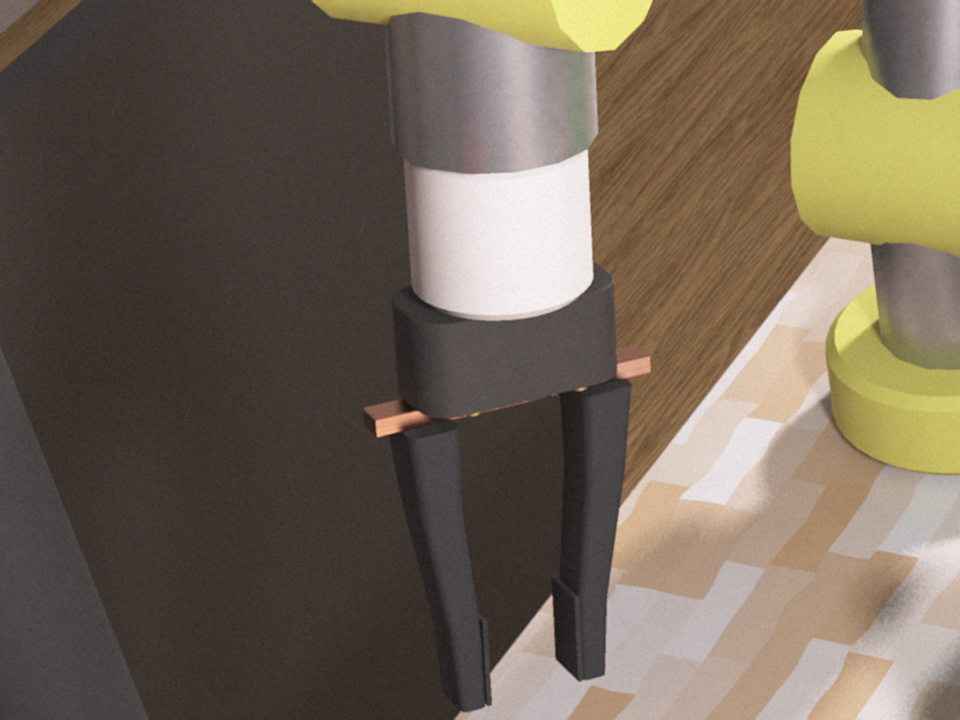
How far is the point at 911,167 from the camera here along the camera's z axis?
1.309 meters

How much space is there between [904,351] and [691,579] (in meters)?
0.117

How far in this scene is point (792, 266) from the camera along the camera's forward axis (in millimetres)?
3195

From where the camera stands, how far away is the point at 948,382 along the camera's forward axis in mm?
1355

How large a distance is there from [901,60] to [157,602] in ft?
1.389

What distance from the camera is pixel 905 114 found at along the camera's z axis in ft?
4.300

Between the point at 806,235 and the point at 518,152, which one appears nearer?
the point at 518,152

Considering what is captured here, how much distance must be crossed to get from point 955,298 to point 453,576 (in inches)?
12.40

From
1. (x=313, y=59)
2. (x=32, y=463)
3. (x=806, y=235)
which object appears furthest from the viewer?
(x=806, y=235)

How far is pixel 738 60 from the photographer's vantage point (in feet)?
11.509

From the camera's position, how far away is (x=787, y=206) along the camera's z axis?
10.754 ft

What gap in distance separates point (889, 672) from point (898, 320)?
5.79 inches

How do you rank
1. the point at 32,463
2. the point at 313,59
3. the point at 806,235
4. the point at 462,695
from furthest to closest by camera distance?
1. the point at 806,235
2. the point at 313,59
3. the point at 462,695
4. the point at 32,463

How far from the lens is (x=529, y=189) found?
1042mm

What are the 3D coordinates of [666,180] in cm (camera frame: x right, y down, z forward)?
(16.6, -16.0, 334.6)

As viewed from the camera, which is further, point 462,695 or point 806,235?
point 806,235

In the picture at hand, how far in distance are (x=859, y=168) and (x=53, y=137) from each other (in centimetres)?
32.0

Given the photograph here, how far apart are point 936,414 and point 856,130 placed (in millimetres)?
109

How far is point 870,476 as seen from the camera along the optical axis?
137.5cm

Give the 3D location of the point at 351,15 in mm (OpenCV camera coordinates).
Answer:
(-36, -96, 1045)

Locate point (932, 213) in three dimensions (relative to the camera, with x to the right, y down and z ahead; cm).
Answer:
(15.8, -5.1, 131.3)

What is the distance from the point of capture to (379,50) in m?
1.642
